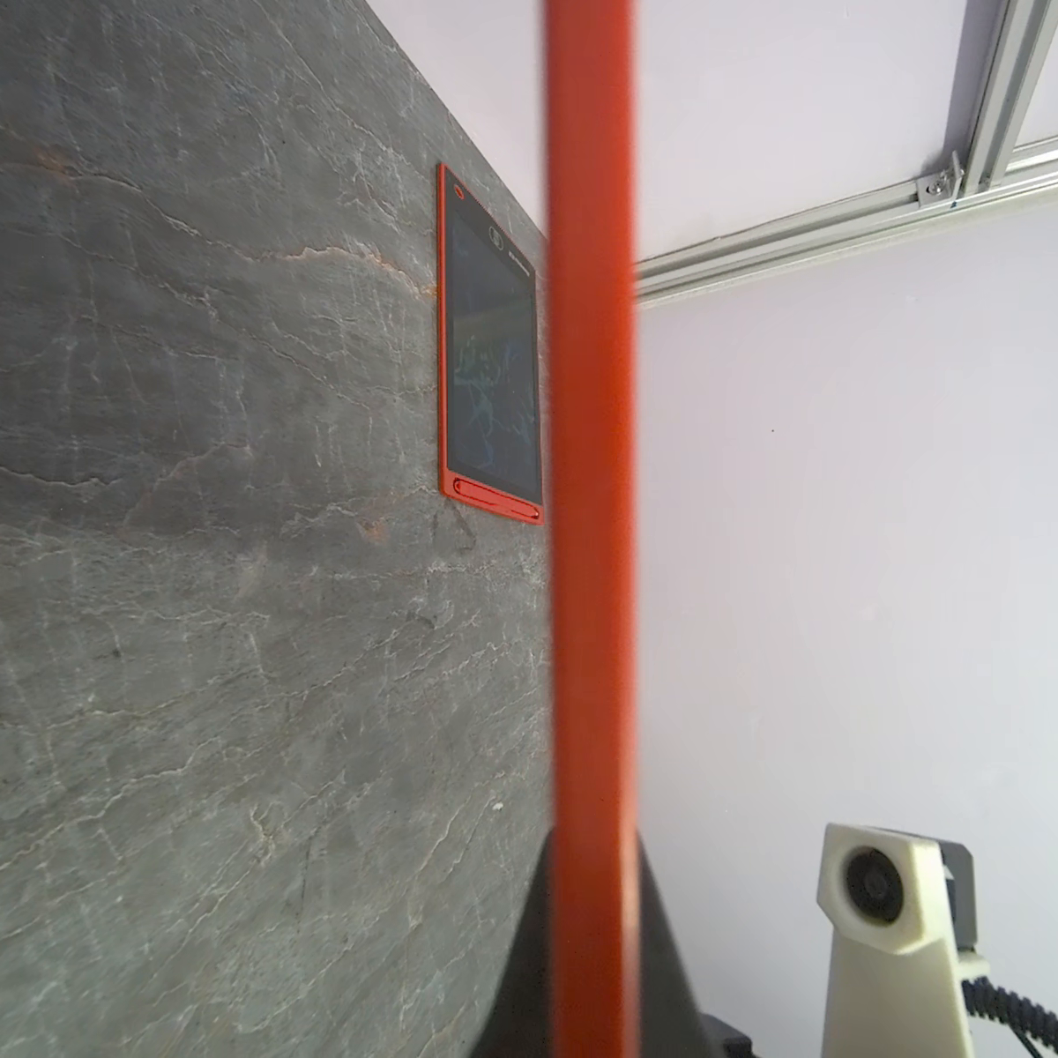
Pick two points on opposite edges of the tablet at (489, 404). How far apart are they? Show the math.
Actual span ≈ 22.4 cm
Opposite edges: (488, 214), (491, 512)
Span in the image = √((491 - 488)² + (512 - 214)²) = 298 px
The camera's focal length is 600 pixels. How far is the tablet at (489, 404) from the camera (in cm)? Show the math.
Distance = focal length · actual span / span in the image = 600 · 22.4 / 298 = 45.1 cm
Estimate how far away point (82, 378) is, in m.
0.198
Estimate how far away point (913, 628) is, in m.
0.557
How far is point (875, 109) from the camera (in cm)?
49.0
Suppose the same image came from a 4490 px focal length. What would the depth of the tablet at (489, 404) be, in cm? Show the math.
Distance = focal length · actual span / span in the image = 4490 · 22.4 / 298 = 337.5 cm
